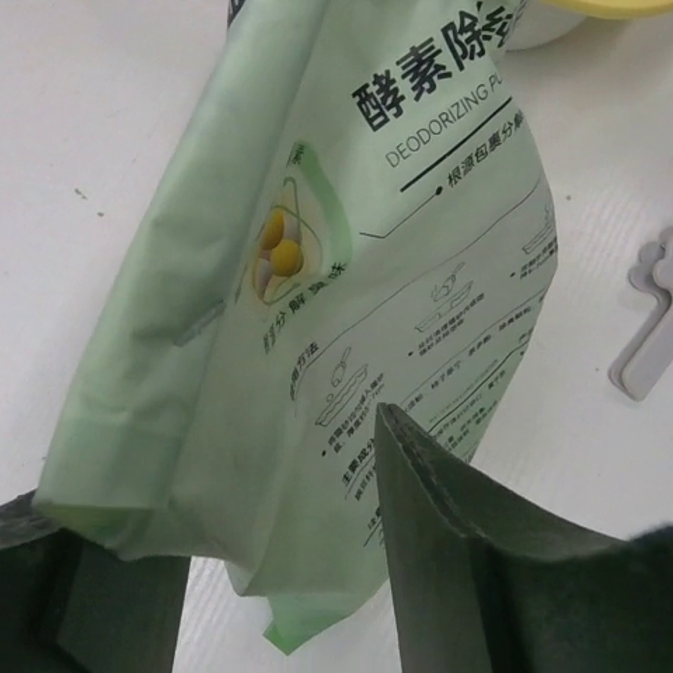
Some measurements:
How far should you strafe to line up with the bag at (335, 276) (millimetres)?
right 10 millimetres
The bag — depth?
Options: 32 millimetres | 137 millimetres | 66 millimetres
137 millimetres
